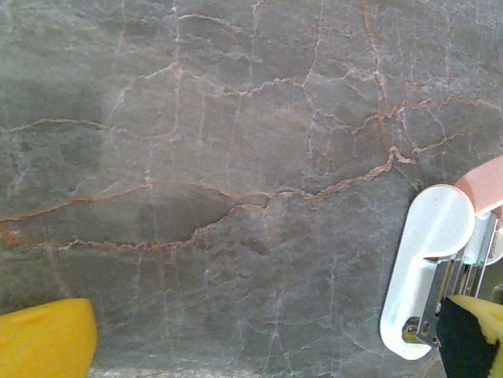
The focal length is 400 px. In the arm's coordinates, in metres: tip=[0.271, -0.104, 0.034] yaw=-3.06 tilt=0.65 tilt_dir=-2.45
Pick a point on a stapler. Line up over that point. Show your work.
Stapler: at (489, 240)
Going straight down, the gripper lands at: (220, 284)
Offset right in the image: about 0.095 m
Offset up in the image: about 0.004 m
Image right, in the arm's axes = (cos(yaw), sin(yaw)) = (cos(-3.06), sin(-3.06)) = (-0.997, -0.082)
Image up, in the arm's axes = (-sin(yaw), cos(yaw)) = (0.082, -0.997)
Move = offset right * image right + offset up * image up = 0.095 * (-0.997, -0.082) + 0.004 * (0.082, -0.997) = (-0.094, -0.012) m
Target = tip + move = (0.271, -0.104) + (-0.094, -0.012) = (0.177, -0.116) m
Distance to move = sqrt((-0.094)^2 + (-0.012)^2) = 0.095 m
Lined up before moving (within 0.02 m)? 0.095 >= 0.02, so no
